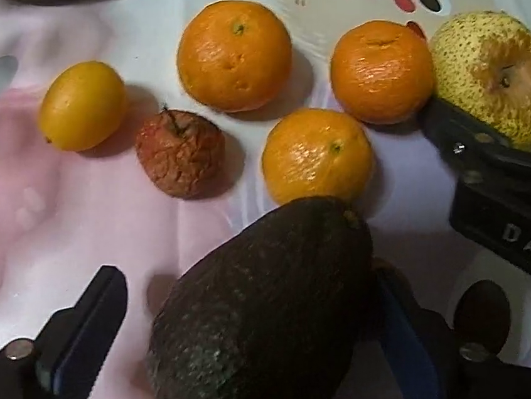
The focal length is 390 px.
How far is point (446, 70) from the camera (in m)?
0.14
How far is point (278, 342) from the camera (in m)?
0.09
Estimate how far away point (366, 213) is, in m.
0.16
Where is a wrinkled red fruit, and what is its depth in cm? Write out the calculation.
Pixel: (179, 147)
Endpoints: (144, 122), (213, 178)
Apparent size = sqrt((213 - 144)^2 + (178 - 122)^2) = 89 px
True size ≈ 3.1 cm
Distance from the camera = focal length * true size / apparent size = 390 * 3.1 / 89 = 13.6 cm
